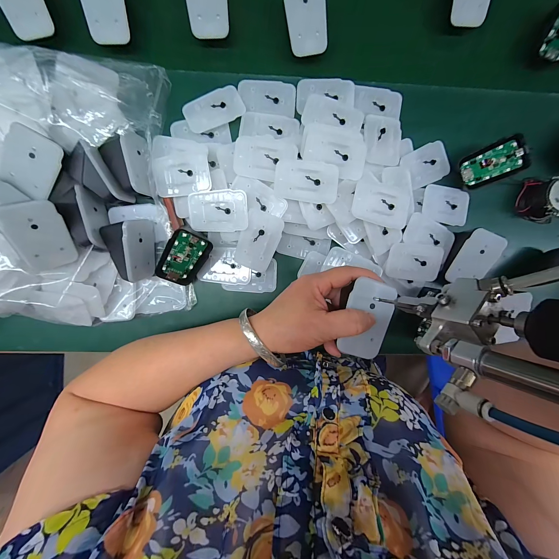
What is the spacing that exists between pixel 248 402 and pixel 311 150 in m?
0.27

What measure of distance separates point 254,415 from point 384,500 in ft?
0.36

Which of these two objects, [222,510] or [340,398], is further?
[340,398]

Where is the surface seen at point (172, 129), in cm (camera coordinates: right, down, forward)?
(-13.0, -18.1, 30.0)

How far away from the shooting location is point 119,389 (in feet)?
0.76

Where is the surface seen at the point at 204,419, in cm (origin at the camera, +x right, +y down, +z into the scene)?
(-6.3, 11.7, 20.9)

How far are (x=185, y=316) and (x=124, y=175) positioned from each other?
175 mm

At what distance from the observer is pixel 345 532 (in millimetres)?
147

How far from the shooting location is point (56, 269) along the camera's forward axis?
0.27m

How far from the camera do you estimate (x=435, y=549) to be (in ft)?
0.47

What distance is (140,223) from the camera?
27.8 cm

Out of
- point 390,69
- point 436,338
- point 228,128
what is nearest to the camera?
point 436,338

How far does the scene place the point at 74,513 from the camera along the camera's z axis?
154 mm

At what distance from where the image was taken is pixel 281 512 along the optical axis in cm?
15.7

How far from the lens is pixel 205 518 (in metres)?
0.15

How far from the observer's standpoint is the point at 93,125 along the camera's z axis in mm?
254

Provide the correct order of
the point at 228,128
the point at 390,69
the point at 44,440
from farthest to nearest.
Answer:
the point at 390,69 → the point at 228,128 → the point at 44,440

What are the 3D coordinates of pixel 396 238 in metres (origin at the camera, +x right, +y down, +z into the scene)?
(0.145, -0.051, 0.307)

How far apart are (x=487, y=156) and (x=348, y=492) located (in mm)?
384

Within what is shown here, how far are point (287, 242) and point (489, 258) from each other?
24.4cm

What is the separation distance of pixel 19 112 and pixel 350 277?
394mm

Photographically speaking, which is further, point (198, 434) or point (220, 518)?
point (198, 434)

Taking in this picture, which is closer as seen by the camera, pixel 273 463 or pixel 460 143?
pixel 273 463
